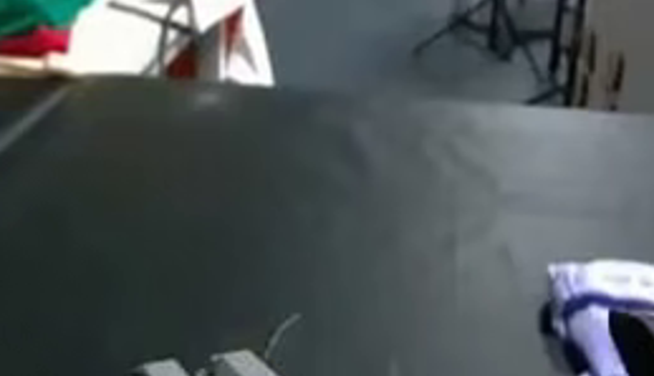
Question: Camera-to-spot at pixel <208, 94> range? Reply in plain English.
Answer: The depth of the spot at pixel <208, 94> is 715 millimeters.

Question: What distance separates the spot at pixel <271, 331> from the camera? Reply in plain English.
Answer: The z-distance from the camera to the spot at pixel <271, 331> is 427 millimeters.

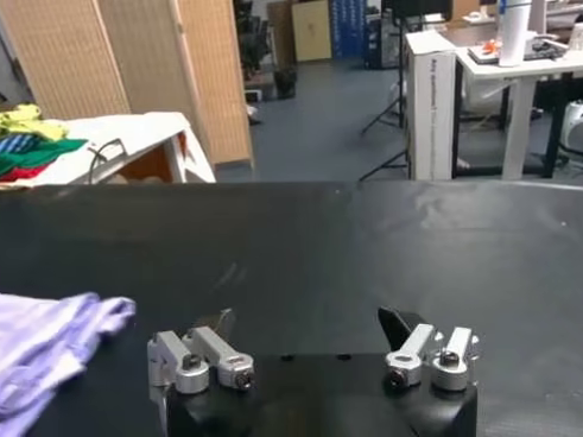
Question: Camera-to-spot at pixel <305, 102> range? Reply in plain English.
Answer: The depth of the spot at pixel <305, 102> is 4587 millimeters.

Question: What distance separates the spot at pixel <470, 327> from the camera? Reply in plain English.
Answer: The z-distance from the camera to the spot at pixel <470, 327> is 334 millimeters.

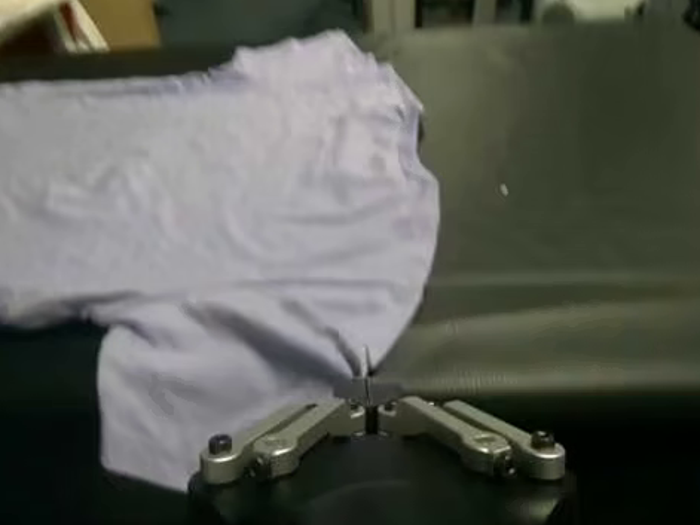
Question: Camera-to-spot at pixel <589, 265> range? Reply in plain English.
Answer: The depth of the spot at pixel <589, 265> is 265 millimeters.

Question: What distance separates the spot at pixel <107, 14> from the camera? Reply in plain English.
Answer: The z-distance from the camera to the spot at pixel <107, 14> is 2070 millimeters.

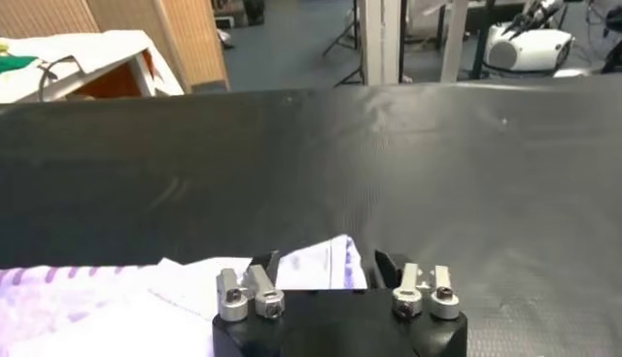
Question: Camera-to-spot at pixel <577, 47> range? Reply in plain English.
Answer: The depth of the spot at pixel <577, 47> is 2562 millimeters.

Question: What distance separates the spot at pixel <163, 242> from the camera? Reply in plain English.
Answer: The z-distance from the camera to the spot at pixel <163, 242> is 282 millimeters.

